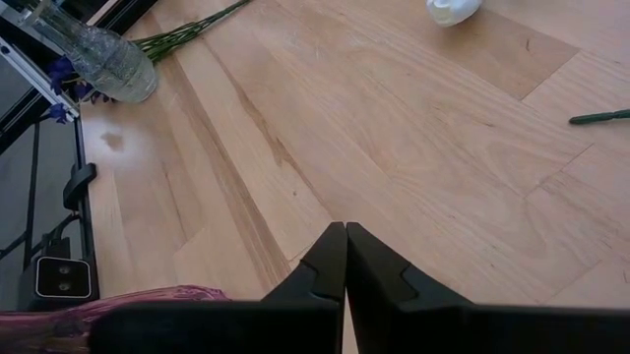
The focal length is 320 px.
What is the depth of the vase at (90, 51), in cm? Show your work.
True span ~ 6.2 cm
Endpoints: (75, 70), (108, 30)
Span in the image = sqrt((108 - 75)**2 + (70 - 30)**2) = 52 px
Distance from the camera = focal length * true span / span in the image = 320 * 6.2 / 52 = 38.2 cm
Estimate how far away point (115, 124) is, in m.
0.43
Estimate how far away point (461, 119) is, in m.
0.21
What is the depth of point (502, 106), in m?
0.20
